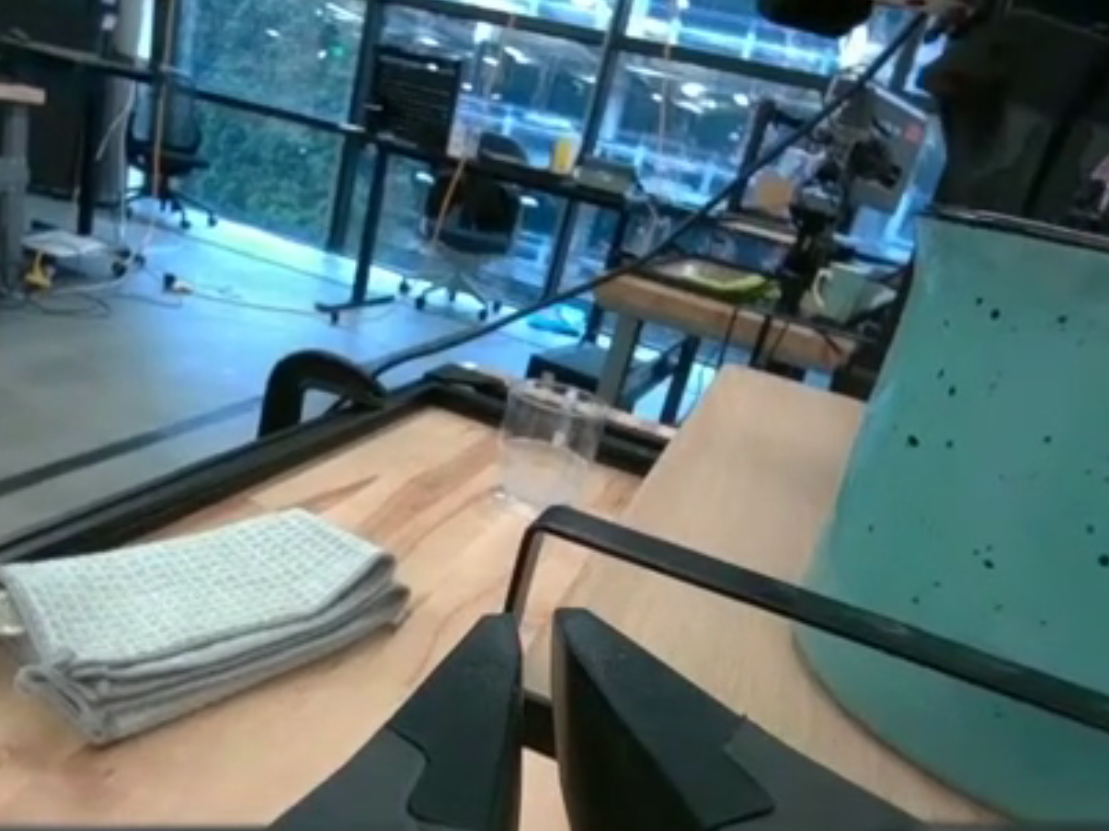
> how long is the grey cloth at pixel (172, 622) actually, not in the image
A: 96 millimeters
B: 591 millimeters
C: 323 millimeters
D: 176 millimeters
D
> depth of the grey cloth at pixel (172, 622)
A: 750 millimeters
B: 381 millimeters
B
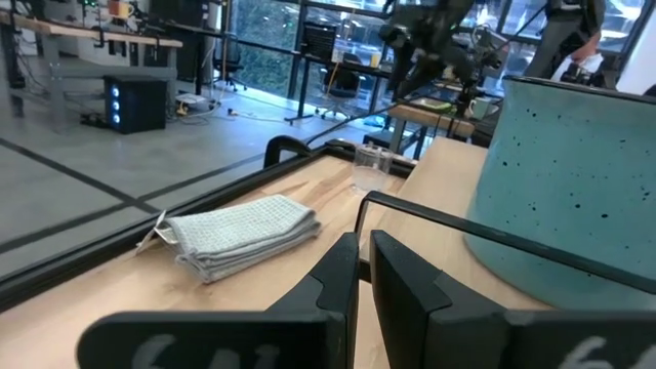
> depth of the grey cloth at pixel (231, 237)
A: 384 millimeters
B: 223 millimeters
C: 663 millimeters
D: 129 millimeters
A
